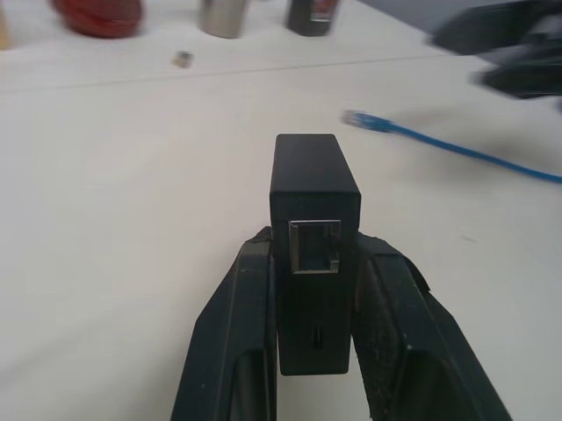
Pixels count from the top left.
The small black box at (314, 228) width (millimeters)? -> 19 millimeters.
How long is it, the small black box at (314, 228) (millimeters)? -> 69 millimeters.
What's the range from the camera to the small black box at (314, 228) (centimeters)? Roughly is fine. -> 8 centimeters.
